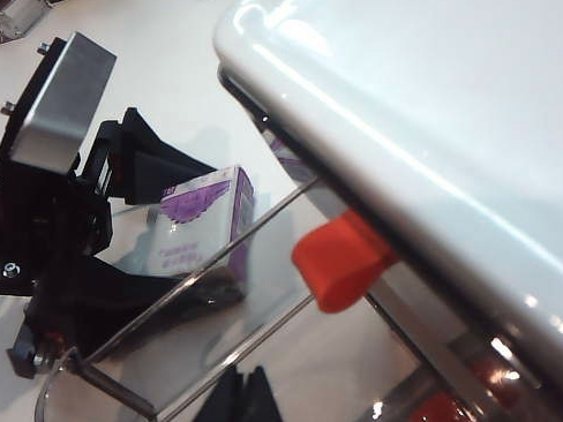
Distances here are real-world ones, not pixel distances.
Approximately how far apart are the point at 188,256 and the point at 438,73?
21.1 cm

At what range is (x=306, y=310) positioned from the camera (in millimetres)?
260

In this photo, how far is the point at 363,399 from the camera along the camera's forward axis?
8.72 inches

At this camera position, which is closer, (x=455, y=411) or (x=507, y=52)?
(x=507, y=52)

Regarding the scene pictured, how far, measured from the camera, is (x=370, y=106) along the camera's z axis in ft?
0.287

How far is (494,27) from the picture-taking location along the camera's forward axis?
87mm

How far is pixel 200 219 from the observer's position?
0.289m

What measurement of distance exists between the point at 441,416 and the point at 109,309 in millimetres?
154

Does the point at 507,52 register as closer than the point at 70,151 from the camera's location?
Yes

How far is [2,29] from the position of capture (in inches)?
29.98

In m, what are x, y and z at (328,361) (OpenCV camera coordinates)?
(0.021, 0.067, 0.239)

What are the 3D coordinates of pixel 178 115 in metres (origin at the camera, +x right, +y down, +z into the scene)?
(-0.086, -0.079, 0.434)

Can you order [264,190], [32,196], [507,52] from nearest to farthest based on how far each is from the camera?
[507,52] < [32,196] < [264,190]

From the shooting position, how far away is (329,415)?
22.4cm

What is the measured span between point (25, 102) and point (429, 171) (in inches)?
7.33

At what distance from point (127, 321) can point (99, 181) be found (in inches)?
3.50

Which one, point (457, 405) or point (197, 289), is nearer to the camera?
point (457, 405)

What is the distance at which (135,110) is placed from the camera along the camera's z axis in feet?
1.053

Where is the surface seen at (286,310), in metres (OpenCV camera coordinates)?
(0.003, 0.050, 0.266)

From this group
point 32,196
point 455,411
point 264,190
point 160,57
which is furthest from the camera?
point 160,57

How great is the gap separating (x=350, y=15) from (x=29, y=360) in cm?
20.6

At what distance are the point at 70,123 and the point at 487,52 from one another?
0.583ft

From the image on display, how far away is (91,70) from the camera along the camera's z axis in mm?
234
